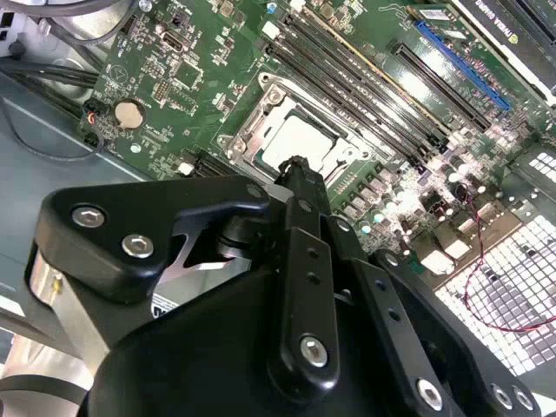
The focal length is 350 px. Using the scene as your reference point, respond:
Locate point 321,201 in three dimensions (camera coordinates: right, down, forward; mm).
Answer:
(18, -2, 140)

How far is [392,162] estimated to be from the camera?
21.5cm

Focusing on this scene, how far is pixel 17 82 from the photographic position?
0.630 feet

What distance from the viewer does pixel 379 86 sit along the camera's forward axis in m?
0.19

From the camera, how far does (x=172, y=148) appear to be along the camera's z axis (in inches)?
8.43

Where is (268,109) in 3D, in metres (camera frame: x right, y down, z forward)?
(-0.005, -0.055, 0.195)

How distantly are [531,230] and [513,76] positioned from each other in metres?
0.09

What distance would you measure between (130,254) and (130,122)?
0.16m

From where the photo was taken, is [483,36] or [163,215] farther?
[483,36]

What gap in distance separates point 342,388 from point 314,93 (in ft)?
0.51

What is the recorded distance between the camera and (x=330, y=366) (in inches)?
2.51

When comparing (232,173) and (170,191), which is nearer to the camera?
(170,191)

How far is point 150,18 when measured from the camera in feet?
0.58

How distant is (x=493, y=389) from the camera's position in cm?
8.0

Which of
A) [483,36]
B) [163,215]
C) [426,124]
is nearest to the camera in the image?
[163,215]

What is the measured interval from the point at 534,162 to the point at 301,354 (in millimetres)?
219

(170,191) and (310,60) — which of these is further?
(310,60)

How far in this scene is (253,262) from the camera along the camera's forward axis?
113mm

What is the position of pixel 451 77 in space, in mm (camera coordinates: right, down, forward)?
(95, -70, 186)

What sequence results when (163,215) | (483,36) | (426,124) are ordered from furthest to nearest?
(426,124) > (483,36) > (163,215)

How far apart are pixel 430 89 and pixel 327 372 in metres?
0.18

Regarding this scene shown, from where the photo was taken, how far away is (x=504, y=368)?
9.0 centimetres

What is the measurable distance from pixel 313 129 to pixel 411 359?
0.485 feet
